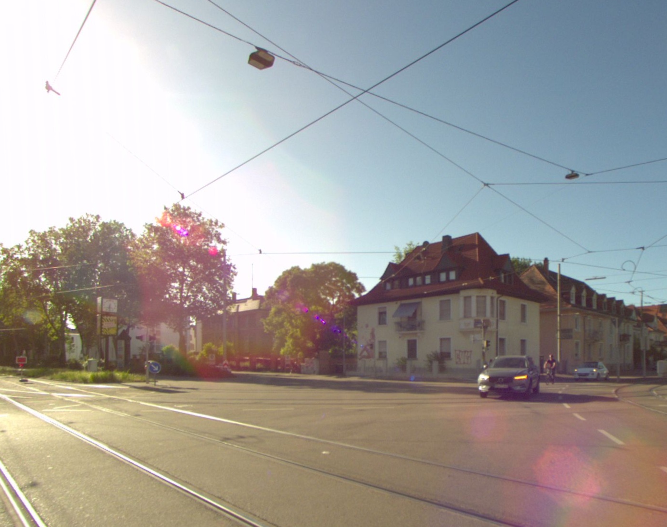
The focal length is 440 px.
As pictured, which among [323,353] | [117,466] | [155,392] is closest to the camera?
[117,466]

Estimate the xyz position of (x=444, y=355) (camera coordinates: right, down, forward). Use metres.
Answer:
(9.90, 7.92, 36.77)

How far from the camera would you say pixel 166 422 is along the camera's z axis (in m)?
11.4

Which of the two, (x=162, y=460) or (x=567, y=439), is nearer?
(x=162, y=460)

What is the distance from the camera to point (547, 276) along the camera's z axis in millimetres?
52736

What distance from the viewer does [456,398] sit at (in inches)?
669

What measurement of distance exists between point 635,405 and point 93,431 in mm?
16992

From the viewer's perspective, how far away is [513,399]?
16737mm

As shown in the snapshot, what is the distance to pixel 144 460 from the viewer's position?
6.99 metres

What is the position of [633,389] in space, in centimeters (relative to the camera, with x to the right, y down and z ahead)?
(1654, 670, 2142)

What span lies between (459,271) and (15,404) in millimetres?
31309

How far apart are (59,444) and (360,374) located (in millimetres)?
34396

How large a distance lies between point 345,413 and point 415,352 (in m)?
28.4

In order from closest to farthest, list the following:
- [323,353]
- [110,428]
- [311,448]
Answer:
1. [311,448]
2. [110,428]
3. [323,353]

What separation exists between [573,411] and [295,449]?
9409 mm

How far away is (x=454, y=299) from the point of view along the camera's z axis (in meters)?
36.4

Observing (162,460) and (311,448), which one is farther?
(311,448)

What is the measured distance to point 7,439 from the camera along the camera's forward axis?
364 inches

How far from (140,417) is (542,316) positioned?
46749 millimetres

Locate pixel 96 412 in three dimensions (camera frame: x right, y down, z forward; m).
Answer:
(-7.24, 4.61, 13.66)

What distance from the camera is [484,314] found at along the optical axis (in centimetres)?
3414

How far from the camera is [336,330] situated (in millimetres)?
48795

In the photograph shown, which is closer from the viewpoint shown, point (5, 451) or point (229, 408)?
point (5, 451)
